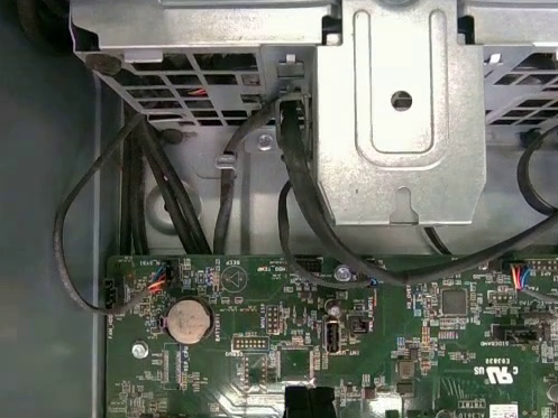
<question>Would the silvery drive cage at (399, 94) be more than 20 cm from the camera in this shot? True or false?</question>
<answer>False.</answer>
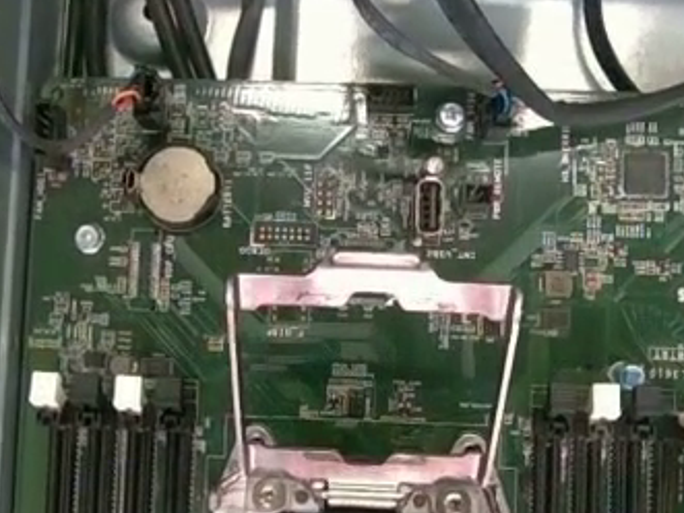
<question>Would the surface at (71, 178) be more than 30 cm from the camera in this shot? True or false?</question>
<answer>False.</answer>
